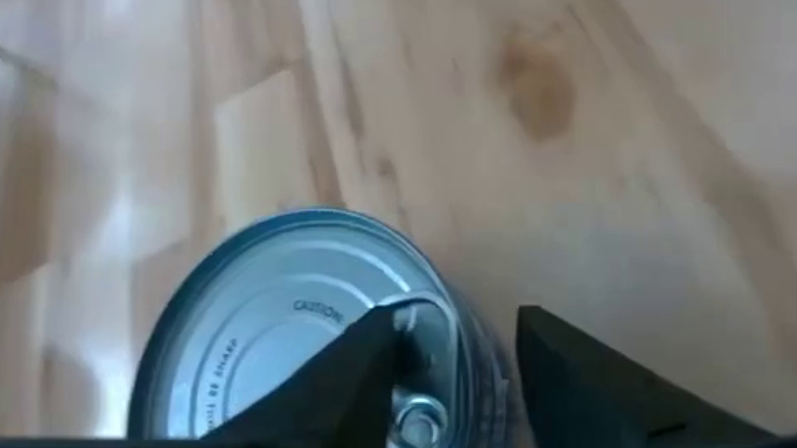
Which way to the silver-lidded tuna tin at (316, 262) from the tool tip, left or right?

left

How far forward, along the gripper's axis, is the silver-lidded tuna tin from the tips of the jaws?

0.006 m

